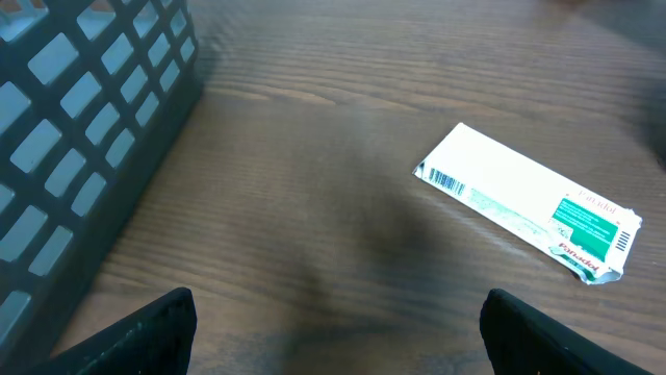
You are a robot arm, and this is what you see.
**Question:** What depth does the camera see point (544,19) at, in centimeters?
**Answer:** 35.4 centimeters.

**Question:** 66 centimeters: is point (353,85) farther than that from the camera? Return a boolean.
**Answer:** False

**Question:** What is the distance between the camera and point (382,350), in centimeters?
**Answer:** 19.1 centimeters.

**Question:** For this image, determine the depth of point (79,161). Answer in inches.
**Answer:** 7.3 inches.

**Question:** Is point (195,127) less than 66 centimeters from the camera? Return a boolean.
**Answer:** True

